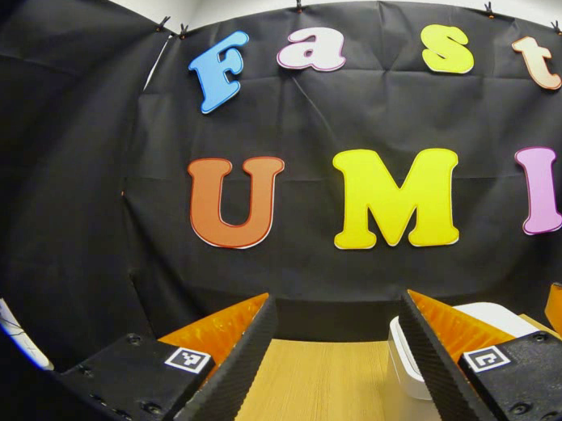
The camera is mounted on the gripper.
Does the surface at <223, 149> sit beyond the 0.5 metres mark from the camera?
yes
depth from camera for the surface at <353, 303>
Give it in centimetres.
It's 62.5 centimetres away.
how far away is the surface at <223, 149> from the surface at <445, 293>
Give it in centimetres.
They're about 78.2 centimetres apart.
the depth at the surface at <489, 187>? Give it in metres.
It's 0.527 metres away.
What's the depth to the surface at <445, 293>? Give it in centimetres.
56.5 centimetres, roughly.
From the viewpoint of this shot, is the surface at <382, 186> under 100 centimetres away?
yes
